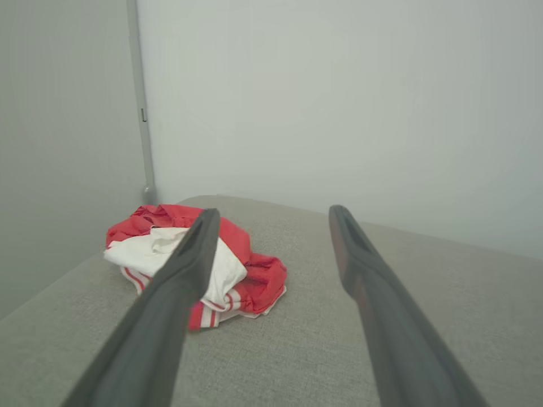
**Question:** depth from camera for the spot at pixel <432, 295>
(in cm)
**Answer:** 32.2 centimeters.

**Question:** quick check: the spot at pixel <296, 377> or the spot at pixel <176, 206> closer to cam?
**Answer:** The spot at pixel <296, 377>.

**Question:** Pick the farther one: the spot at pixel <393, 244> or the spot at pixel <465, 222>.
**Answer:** The spot at pixel <465, 222>.

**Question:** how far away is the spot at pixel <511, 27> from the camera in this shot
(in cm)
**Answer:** 46.0 centimeters.

